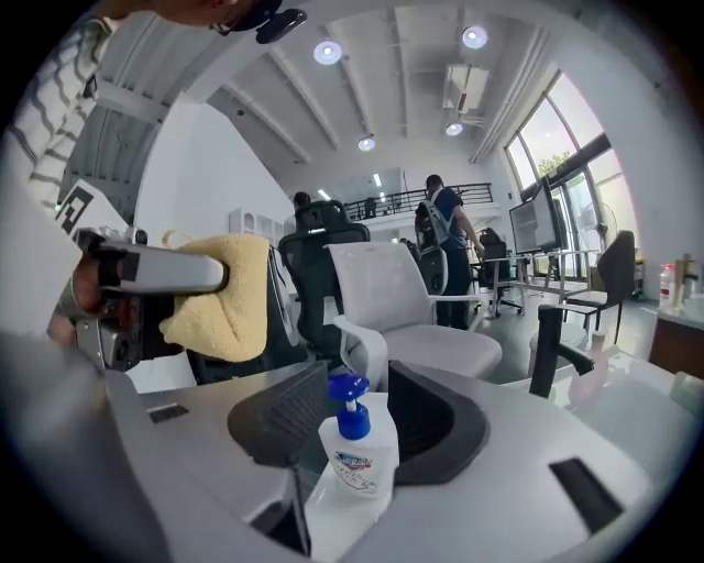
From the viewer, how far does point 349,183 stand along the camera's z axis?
5.655m

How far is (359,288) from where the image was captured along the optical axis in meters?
0.694

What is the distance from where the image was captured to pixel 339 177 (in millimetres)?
5526

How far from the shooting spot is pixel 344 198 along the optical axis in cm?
586.5

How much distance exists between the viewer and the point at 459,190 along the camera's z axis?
15.812ft

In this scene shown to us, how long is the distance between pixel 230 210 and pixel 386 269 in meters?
2.459

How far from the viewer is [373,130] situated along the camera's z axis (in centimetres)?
461.5

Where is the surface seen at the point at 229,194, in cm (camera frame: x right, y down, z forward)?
(-180.9, -127.0, 194.8)

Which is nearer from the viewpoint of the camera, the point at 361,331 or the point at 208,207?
the point at 361,331

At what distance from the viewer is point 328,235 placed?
82.8 centimetres

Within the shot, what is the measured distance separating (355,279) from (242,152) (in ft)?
10.631

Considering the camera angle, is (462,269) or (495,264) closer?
(462,269)

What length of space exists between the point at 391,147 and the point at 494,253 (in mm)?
5393

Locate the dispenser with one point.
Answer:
[358, 451]

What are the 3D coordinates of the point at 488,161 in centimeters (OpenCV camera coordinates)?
(467.0, -410.4, 399.5)

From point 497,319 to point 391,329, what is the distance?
5.962ft

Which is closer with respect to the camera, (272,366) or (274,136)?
(272,366)

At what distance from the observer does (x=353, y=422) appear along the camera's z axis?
5.03 inches
